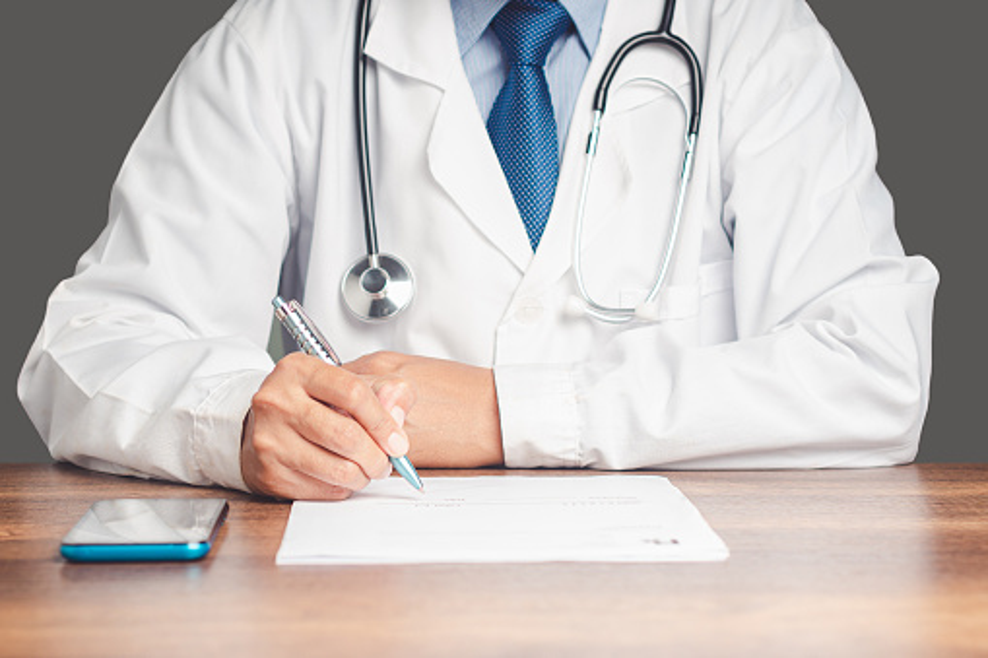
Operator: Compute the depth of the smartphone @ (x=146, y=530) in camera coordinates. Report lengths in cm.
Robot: roughly 105.6 centimetres
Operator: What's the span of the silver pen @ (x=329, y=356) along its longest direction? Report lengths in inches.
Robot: roughly 5.8 inches
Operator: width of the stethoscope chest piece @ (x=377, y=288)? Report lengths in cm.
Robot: roughly 4.8 centimetres
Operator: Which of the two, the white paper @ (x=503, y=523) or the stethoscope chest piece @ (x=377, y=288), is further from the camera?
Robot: the stethoscope chest piece
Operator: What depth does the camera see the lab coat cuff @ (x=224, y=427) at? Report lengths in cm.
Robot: roughly 124.7 centimetres
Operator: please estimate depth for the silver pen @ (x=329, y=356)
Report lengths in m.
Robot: roughly 1.246 metres
